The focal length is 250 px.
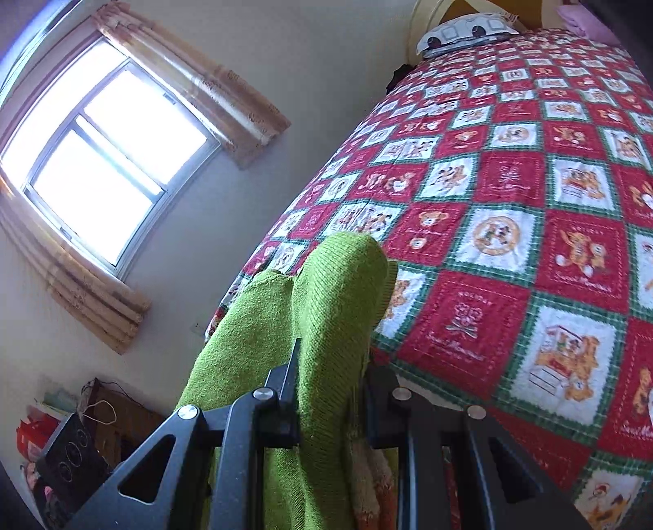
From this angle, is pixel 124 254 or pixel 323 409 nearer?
pixel 323 409

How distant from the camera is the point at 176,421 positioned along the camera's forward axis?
0.059 metres

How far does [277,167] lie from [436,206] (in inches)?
50.62

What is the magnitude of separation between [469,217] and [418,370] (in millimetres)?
170

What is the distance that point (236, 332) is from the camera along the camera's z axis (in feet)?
0.497

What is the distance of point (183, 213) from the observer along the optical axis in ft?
3.762

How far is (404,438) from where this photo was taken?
6.1 centimetres

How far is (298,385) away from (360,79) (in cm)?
216.0

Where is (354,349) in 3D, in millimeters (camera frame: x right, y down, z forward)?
(10, 26, 92)

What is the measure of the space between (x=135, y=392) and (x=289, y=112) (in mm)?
1958

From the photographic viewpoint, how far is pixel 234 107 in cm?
102.0

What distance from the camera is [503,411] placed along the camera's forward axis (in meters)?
0.123

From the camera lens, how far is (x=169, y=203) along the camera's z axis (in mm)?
1101

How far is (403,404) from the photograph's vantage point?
2.81 inches

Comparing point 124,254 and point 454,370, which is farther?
point 124,254

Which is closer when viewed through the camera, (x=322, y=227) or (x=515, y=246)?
(x=515, y=246)

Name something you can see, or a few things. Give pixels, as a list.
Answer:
- window (101,162)

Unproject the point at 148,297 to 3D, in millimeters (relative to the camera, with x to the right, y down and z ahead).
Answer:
(-960, 83, 1095)
